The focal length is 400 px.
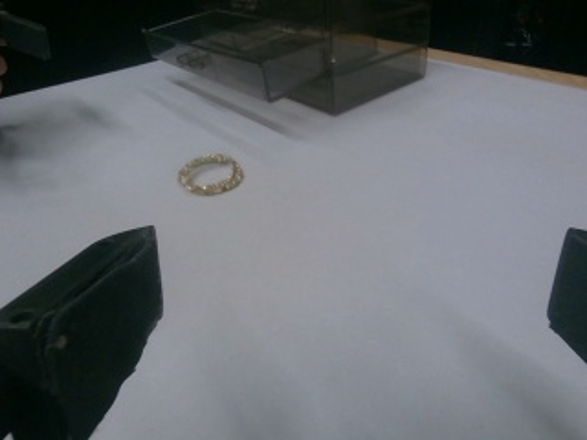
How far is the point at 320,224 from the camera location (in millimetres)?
238

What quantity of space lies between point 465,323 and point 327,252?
0.079 meters

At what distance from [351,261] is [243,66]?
0.187 metres

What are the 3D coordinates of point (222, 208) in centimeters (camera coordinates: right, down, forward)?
(-4.5, -0.8, 26.2)

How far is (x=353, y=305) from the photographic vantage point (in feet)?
0.614

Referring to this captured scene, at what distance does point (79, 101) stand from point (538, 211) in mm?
458

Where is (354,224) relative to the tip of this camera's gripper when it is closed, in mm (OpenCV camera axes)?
(22, -4, 123)

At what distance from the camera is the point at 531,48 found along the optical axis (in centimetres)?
171.1

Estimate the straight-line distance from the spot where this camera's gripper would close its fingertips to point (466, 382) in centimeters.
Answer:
8.7

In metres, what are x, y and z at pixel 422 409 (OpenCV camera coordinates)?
(0.048, 0.070, 0.144)

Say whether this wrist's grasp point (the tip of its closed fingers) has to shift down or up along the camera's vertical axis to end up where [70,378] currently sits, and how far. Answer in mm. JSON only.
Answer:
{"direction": "down", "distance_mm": 17}

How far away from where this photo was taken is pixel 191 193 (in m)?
0.279

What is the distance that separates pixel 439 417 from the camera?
14.2cm

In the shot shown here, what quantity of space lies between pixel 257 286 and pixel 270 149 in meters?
0.148

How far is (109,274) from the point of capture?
0.070 metres

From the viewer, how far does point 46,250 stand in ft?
0.799

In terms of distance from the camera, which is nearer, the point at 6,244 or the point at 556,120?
the point at 6,244

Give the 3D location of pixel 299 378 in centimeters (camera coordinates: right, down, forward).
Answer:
(0.3, 6.4, 16.0)

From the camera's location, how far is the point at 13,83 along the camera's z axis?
20.59 inches

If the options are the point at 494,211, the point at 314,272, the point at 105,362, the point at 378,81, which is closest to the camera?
the point at 105,362

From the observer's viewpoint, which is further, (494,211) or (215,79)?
(215,79)

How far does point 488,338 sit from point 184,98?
37.8cm

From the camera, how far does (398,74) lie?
1.271 ft

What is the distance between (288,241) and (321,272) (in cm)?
3.2

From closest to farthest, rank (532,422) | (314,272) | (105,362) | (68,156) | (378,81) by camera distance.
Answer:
(105,362)
(532,422)
(314,272)
(68,156)
(378,81)

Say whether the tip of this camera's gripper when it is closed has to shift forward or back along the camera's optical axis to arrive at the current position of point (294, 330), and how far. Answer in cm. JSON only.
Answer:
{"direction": "forward", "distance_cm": 6.8}

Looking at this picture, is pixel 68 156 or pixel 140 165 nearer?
pixel 140 165
